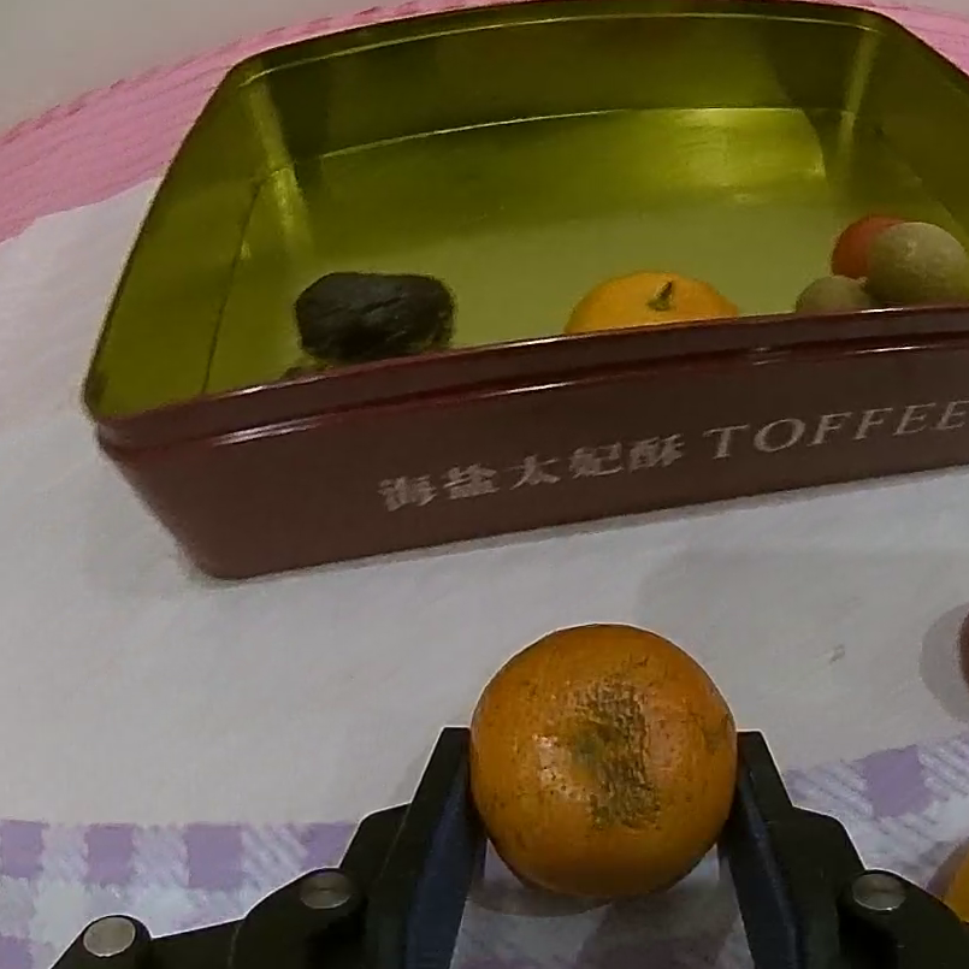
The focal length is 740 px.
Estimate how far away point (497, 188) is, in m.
0.214
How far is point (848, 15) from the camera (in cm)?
20.6
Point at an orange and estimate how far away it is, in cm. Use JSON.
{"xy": [597, 738], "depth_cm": 9.7}
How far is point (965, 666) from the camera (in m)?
0.135
